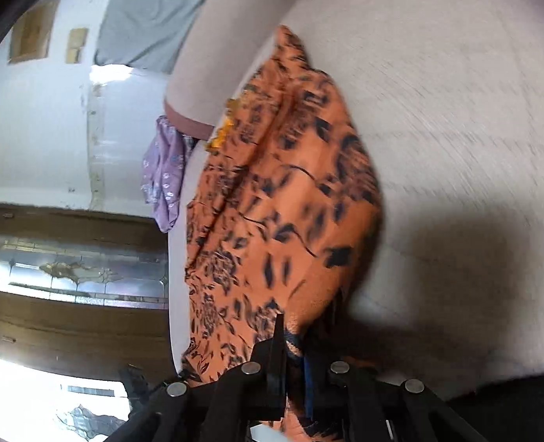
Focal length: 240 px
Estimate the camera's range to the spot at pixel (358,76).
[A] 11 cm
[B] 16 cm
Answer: B
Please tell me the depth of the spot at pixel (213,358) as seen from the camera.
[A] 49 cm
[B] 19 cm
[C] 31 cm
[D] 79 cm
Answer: C
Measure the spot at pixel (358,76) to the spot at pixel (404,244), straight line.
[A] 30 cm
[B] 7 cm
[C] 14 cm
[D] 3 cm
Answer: C
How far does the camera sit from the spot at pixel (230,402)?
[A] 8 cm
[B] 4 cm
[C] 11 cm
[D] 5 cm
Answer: D
